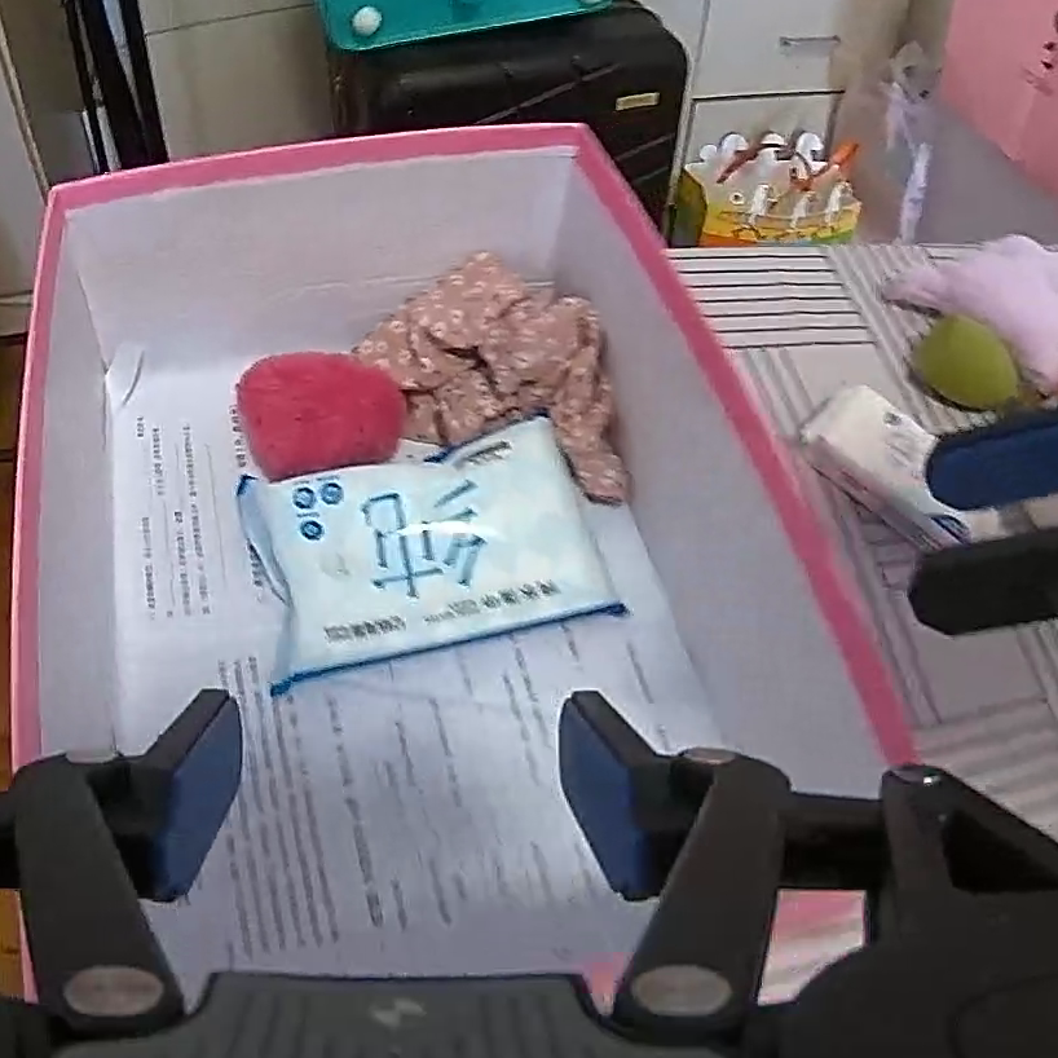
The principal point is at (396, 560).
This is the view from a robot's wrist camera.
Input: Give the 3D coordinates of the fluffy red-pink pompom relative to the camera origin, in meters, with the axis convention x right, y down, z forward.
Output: (-0.028, -0.027, 0.354)
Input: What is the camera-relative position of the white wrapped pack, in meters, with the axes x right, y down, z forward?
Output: (0.196, -0.014, 0.362)
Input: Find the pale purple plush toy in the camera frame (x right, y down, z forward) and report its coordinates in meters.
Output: (0.310, -0.098, 0.409)
